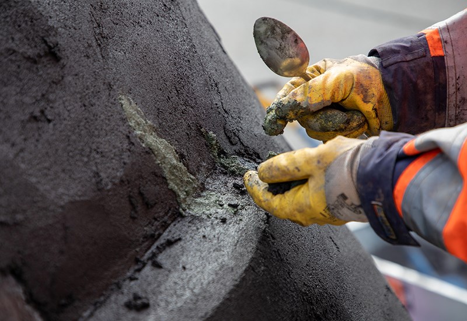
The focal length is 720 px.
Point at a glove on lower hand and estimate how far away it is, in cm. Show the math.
Position in the image: (318, 186)
Endpoints: (249, 193), (355, 174)
Size in the image = √((355 − 249)² + (193 − 174)²) = 108 px
Physical size ≈ 11.1 cm
Distance from the camera = focal length × physical size ÷ size in the image = 720 × 11.1 ÷ 108 = 74.0 cm
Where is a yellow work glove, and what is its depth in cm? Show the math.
Position in the image: (330, 90)
Endpoints: (266, 113), (385, 91)
Size in the image = √((385 − 266)² + (113 − 91)²) = 121 px
Physical size ≈ 15.0 cm
Distance from the camera = focal length × physical size ÷ size in the image = 720 × 15.0 ÷ 121 = 89.3 cm
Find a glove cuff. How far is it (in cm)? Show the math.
Position in the image: (346, 184)
Endpoints: (341, 219), (351, 149)
Size in the image = √((351 − 341)² + (219 − 149)²) = 71 px
Physical size ≈ 7.2 cm
Distance from the camera = focal length × physical size ÷ size in the image = 720 × 7.2 ÷ 71 = 73.0 cm
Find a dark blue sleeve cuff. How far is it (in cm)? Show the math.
Position in the image: (382, 188)
Endpoints: (381, 132), (387, 241)
Size in the image = √((387 − 381)² + (241 − 132)²) = 109 px
Physical size ≈ 10.7 cm
Distance from the camera = focal length × physical size ÷ size in the image = 720 × 10.7 ÷ 109 = 70.7 cm
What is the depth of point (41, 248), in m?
0.649
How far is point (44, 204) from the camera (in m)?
0.653
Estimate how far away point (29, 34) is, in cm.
68.3
